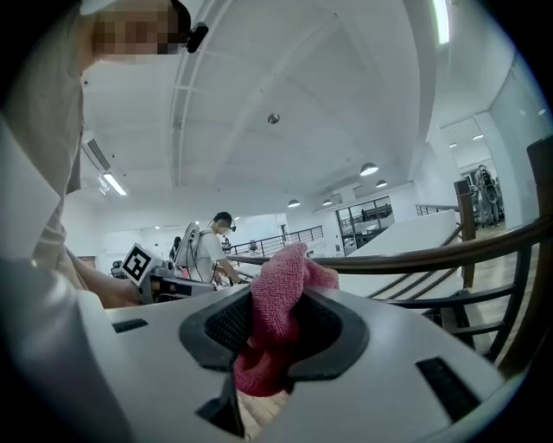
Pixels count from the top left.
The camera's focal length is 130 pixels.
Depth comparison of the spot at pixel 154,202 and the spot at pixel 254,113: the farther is the spot at pixel 154,202.
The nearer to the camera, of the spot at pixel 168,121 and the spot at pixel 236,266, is the spot at pixel 168,121.
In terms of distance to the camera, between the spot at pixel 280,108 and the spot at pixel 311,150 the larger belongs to the spot at pixel 311,150.
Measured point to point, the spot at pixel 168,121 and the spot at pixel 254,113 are 179 cm apart.
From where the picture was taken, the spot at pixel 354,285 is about 192 cm away.
